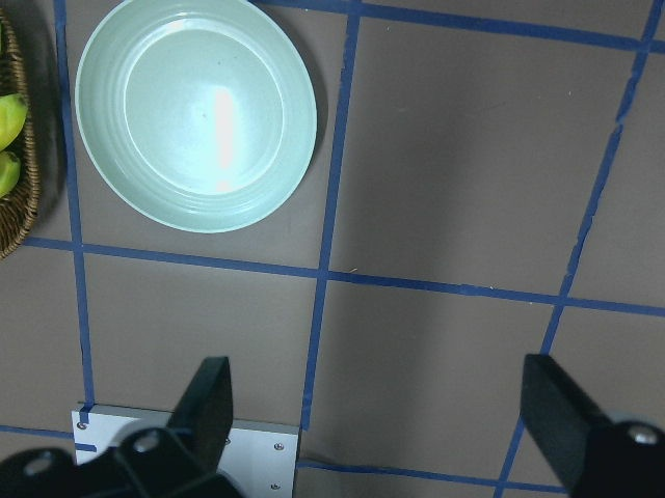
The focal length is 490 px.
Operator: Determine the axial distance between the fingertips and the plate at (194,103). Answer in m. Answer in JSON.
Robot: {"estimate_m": 0.275}
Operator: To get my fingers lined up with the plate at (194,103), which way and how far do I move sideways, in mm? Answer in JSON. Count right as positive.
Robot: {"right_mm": -141}
